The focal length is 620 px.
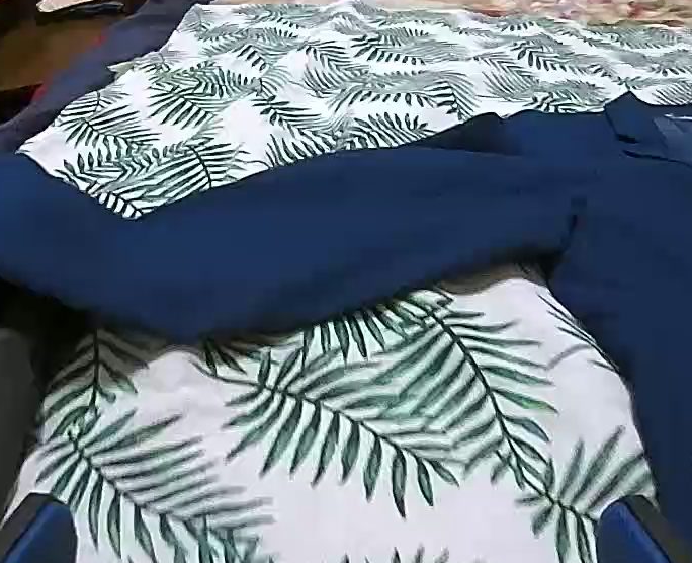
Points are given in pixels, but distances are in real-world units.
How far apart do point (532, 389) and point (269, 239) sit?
6.85 inches

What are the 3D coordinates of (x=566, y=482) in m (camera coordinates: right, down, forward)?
(0.093, 0.083, 0.240)

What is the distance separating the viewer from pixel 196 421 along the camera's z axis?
273 millimetres

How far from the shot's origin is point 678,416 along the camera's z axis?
248mm

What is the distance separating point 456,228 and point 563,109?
12.87 inches

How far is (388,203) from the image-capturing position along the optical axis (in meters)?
0.385

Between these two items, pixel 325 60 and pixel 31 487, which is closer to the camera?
pixel 31 487

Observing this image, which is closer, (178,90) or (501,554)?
(501,554)

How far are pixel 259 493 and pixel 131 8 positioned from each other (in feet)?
3.879

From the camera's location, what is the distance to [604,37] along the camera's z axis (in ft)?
2.976

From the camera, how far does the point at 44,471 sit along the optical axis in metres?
0.236

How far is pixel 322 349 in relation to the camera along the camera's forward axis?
31.6cm

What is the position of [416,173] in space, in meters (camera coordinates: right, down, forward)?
(0.046, -0.071, 0.405)

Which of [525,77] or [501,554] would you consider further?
[525,77]

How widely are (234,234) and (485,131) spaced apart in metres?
0.203

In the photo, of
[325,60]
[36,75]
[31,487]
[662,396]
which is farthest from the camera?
[36,75]

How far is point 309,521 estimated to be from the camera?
22.6 cm

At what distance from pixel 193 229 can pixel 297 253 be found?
7.3 cm

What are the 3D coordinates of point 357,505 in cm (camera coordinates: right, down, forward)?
(0.5, 8.8, 23.4)

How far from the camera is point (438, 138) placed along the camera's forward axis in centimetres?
44.6

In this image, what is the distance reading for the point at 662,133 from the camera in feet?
1.753

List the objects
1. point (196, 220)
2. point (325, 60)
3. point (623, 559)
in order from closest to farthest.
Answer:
point (623, 559), point (196, 220), point (325, 60)

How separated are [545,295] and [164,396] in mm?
213
